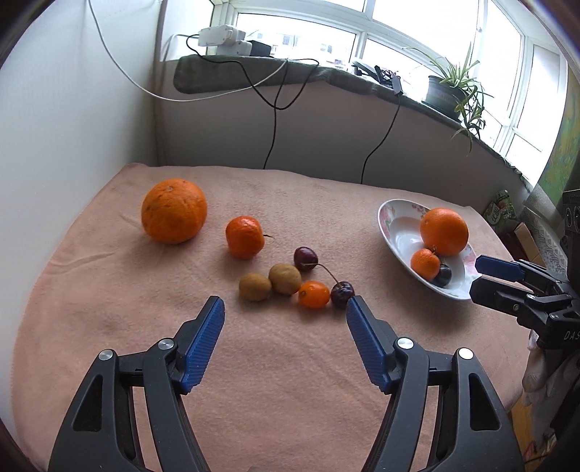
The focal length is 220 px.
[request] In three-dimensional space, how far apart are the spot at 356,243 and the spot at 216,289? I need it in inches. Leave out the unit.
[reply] 7
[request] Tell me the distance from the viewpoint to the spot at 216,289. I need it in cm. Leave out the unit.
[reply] 18
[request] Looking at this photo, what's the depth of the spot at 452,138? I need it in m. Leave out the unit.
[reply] 0.45
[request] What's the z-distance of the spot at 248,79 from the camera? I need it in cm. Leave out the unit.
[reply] 35
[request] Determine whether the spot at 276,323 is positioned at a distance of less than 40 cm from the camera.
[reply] Yes
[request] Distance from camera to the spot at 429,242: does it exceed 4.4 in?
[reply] Yes
